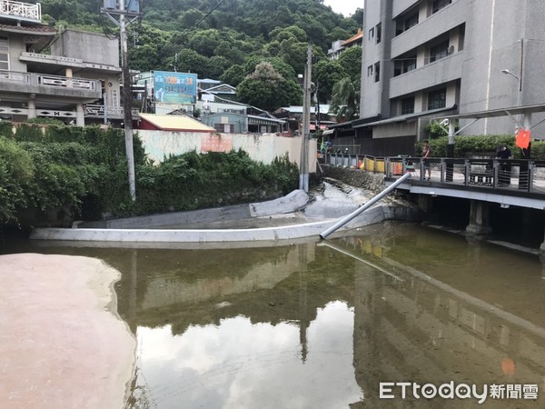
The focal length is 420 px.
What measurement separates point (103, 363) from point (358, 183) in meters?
20.9

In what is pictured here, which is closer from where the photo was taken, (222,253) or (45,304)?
(45,304)

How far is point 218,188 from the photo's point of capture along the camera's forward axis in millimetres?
21781

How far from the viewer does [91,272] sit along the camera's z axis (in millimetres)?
11914

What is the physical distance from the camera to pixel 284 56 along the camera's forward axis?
63500mm

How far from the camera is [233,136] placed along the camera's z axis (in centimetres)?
2272

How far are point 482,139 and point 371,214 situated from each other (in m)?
7.74

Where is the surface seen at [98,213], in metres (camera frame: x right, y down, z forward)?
(-7.65, 0.38, 18.62)

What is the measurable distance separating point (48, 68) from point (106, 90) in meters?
3.92

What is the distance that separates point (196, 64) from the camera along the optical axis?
6253 centimetres

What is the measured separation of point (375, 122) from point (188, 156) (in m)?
19.0

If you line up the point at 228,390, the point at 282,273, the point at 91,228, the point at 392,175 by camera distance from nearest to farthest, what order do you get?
the point at 228,390, the point at 282,273, the point at 91,228, the point at 392,175

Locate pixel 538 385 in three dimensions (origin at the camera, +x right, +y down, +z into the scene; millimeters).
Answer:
(3998, 2727, 6375)

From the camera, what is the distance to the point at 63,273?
1141 cm

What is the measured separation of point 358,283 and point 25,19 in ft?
89.2

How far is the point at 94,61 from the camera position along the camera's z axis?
31.6 meters

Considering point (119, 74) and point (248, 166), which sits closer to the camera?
point (248, 166)

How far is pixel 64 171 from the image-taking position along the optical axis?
53.1 feet

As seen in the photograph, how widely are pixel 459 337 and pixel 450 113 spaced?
23395mm

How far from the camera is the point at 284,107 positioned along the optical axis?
182 feet

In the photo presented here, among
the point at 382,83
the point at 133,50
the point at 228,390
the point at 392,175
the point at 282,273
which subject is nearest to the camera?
the point at 228,390

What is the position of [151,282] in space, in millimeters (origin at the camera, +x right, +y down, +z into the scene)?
(-3310, 2120, 11562)
